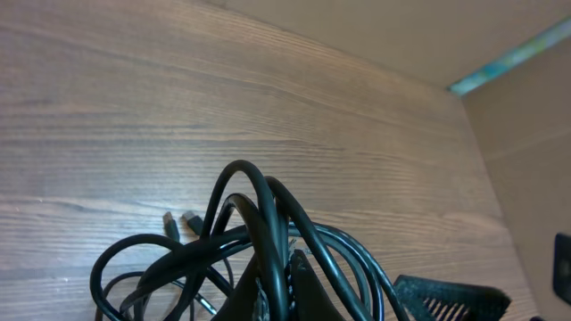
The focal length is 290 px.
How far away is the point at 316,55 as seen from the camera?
0.612 m

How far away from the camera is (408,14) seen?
1.932 ft

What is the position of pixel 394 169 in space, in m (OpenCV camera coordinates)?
(0.223, 0.019, 0.597)

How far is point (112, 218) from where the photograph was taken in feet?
1.085

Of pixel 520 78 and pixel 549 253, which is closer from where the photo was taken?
pixel 549 253

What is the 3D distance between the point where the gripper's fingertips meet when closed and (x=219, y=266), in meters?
0.301

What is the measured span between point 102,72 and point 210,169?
19.4 centimetres

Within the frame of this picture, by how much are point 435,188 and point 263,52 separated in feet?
1.542

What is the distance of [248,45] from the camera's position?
532 millimetres

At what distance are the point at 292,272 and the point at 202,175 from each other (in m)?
0.344

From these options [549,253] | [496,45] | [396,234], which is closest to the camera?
[396,234]

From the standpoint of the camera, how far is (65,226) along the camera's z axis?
1.008 ft

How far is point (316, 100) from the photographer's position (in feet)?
1.844

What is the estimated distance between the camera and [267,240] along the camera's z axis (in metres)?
0.078

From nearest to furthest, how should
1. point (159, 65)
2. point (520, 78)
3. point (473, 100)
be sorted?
point (159, 65) < point (520, 78) < point (473, 100)

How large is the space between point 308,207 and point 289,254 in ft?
1.246

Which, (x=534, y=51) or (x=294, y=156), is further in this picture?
(x=534, y=51)

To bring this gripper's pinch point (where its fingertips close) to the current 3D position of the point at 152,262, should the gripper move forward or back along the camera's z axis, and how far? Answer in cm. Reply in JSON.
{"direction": "forward", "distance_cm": 23.8}

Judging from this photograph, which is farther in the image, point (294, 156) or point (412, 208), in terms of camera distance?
point (412, 208)

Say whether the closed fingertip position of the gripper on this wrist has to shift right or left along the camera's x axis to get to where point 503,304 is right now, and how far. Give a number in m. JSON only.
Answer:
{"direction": "right", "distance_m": 0.157}

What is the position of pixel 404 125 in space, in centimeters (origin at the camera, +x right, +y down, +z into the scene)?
(27.5, -8.3, 67.3)

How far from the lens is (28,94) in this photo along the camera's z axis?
0.337 metres

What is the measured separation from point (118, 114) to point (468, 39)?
74.1cm

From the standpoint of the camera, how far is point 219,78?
0.473 m

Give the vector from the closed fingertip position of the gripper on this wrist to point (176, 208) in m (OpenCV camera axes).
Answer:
(-0.139, 0.026, 0.272)

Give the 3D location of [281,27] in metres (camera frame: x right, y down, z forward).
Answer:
(-0.010, -0.273, 0.590)

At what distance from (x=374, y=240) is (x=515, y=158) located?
0.506 meters
